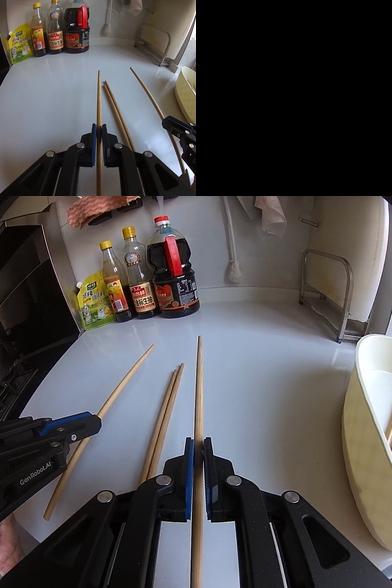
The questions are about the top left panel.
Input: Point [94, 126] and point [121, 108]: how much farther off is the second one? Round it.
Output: Roughly 0.09 meters
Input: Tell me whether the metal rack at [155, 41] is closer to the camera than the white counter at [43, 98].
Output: No
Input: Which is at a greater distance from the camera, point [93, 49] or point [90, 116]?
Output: Point [93, 49]
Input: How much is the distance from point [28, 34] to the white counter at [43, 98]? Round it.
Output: Roughly 0.35 meters
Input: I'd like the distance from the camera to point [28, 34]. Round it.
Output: Roughly 0.28 meters
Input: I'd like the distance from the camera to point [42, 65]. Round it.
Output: Roughly 0.30 meters
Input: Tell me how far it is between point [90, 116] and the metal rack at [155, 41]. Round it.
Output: Roughly 0.45 meters
